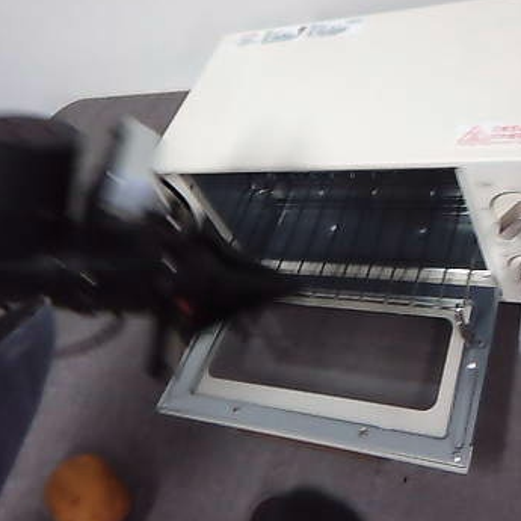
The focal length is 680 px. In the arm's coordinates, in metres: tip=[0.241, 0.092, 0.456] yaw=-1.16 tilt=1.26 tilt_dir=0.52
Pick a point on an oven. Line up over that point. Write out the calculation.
Oven: at (397, 159)
Going straight down, the gripper lands: below the image
Error right in the image ≈ 0.010 m
Error up in the image ≈ 0.315 m
Image right, in the arm's axes = (cos(yaw), sin(yaw)) = (cos(-1.16), sin(-1.16)) = (0.399, -0.917)
Image up, in the arm's axes = (-sin(yaw), cos(yaw)) = (0.917, 0.399)
Move = error right * image right + error up * image up = 0.010 * (0.399, -0.917) + 0.315 * (0.917, 0.399) = (0.293, 0.117) m
Target = tip + move = (0.241, 0.092) + (0.293, 0.117) = (0.534, 0.209) m
Distance to move = sqrt(0.293^2 + 0.117^2) = 0.315 m
Lined up already (within 0.02 m)? 0.315 >= 0.02, so no
